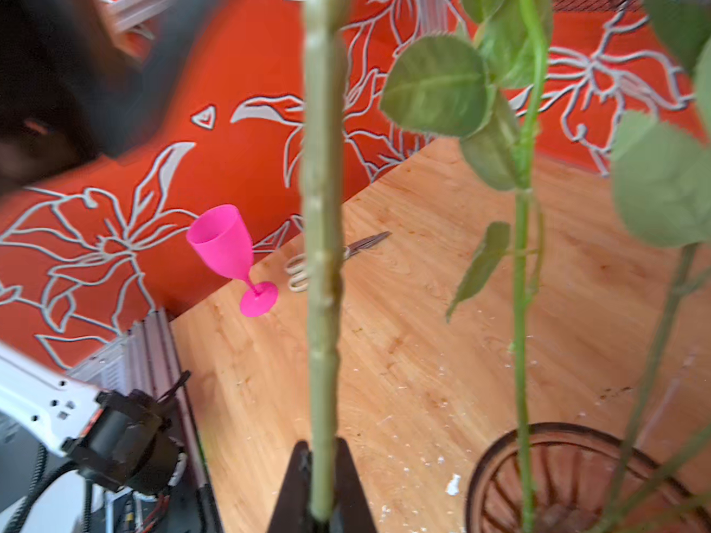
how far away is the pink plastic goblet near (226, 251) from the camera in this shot 51.6 cm.
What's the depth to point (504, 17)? 13.7 cm.
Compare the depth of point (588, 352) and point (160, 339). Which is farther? Point (160, 339).
